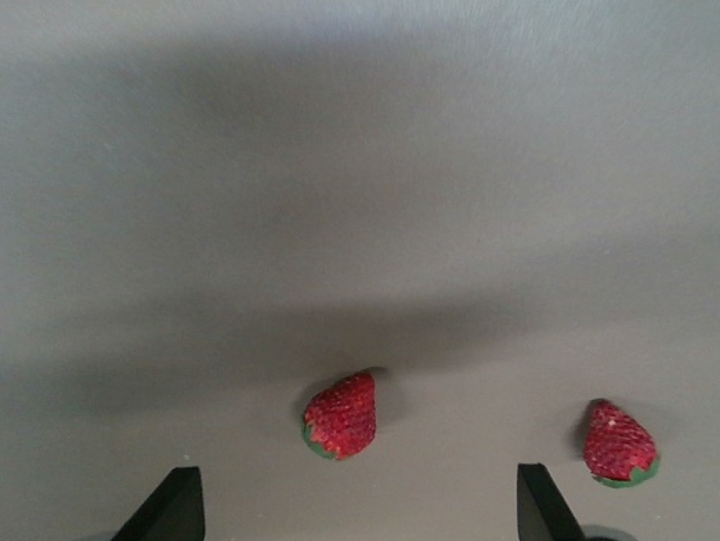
Of the spot at pixel column 567, row 205 and the spot at pixel column 564, row 431, the one nearer the lens is the spot at pixel column 567, row 205.
The camera is separated from the spot at pixel column 559, row 163 by 7.7 inches.
The camera's distance to the spot at pixel column 285, row 206 comes out to 8.2 inches.
The distance separating the spot at pixel column 394, row 10 and the spot at pixel column 513, row 276 is roughly 4.3 inches.
Measured point to point, the spot at pixel column 564, row 431 and the spot at pixel column 214, row 93 are 8.3 inches apart.
